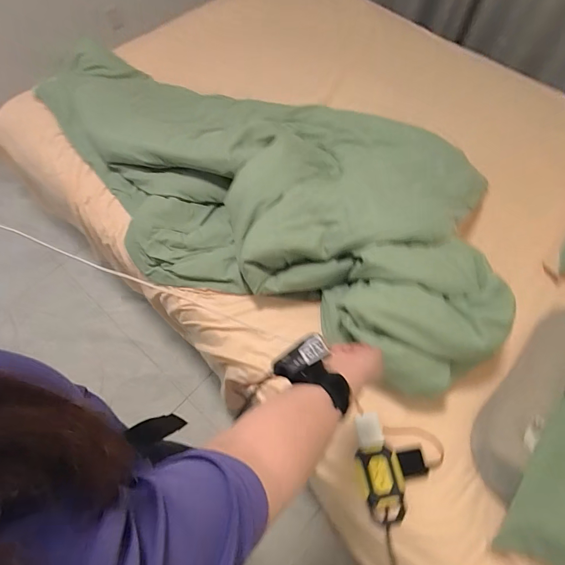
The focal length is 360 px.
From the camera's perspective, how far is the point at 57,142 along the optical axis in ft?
3.90

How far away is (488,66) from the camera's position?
1430 mm

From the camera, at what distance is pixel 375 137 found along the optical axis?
3.514 feet

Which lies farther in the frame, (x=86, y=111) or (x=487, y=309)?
(x=86, y=111)

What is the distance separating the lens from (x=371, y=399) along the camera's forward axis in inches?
31.30

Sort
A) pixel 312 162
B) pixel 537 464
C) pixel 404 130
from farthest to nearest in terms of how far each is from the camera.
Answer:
pixel 404 130 > pixel 312 162 > pixel 537 464

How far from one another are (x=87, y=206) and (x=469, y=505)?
124.8 centimetres

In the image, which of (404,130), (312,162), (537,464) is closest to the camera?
(537,464)

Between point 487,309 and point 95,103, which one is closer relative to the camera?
point 487,309

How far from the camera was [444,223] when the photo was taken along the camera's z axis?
807 mm

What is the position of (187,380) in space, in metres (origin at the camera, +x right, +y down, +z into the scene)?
(-0.364, 0.376, 1.372)

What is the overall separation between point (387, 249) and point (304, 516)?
0.89 m

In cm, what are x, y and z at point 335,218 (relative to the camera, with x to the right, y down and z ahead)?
(11.9, -14.4, 80.9)

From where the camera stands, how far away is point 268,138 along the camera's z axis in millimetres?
1022

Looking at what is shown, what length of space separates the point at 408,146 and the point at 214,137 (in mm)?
557

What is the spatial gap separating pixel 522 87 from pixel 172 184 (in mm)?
1359

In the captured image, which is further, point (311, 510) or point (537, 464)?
point (311, 510)

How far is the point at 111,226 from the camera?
1.08 metres

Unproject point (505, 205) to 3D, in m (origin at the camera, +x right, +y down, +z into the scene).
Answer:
(0.703, -0.243, 1.128)

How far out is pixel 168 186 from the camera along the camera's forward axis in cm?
104.2

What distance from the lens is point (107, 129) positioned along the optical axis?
108.2 cm

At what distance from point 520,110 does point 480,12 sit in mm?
908

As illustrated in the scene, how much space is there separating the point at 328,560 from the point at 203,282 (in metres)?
0.90
